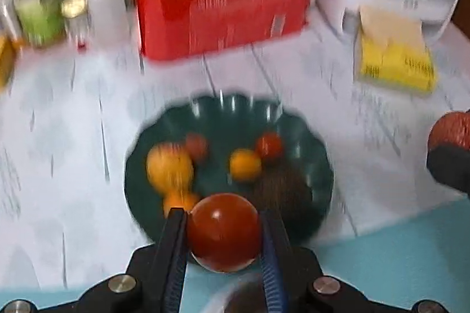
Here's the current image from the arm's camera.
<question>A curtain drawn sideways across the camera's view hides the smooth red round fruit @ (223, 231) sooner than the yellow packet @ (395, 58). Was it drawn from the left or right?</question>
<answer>left</answer>
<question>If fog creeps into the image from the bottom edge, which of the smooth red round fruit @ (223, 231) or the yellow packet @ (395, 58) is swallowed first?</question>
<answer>the smooth red round fruit</answer>
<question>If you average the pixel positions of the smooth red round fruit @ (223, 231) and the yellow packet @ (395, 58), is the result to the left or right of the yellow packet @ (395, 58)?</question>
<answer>left</answer>
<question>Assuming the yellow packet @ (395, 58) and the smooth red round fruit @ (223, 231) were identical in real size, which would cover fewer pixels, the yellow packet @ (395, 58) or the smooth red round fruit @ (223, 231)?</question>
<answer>the yellow packet</answer>
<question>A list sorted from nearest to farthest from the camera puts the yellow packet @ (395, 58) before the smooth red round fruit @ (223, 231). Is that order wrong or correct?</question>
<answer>wrong</answer>
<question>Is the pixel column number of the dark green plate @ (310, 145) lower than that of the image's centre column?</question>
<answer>no</answer>
